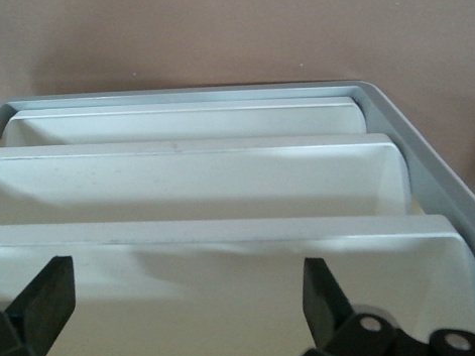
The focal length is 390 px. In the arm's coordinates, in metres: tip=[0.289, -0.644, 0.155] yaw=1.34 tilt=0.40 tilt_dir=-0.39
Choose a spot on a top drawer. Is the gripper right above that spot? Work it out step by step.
Top drawer: pixel (181, 254)
Where the gripper would land: (189, 276)
Gap right in the image ≈ -0.003 m
Gap up in the image ≈ 0.012 m
Image right, in the arm's axes = (cos(yaw), sin(yaw)) = (cos(1.34), sin(1.34)) = (0.229, 0.973)
Image up, in the arm's axes = (-sin(yaw), cos(yaw)) = (-0.973, 0.229)
Move = gap right · image right + gap up · image up = -0.003 · (0.229, 0.973) + 0.012 · (-0.973, 0.229) = (-0.012, 0.000) m
Target = tip + move = (0.289, -0.644) + (-0.012, 0.000) = (0.277, -0.644) m
Distance to move = √((-0.012)² + 0.000²) = 0.012 m
Lined up (within 0.02 m)? 0.012 < 0.02, so yes
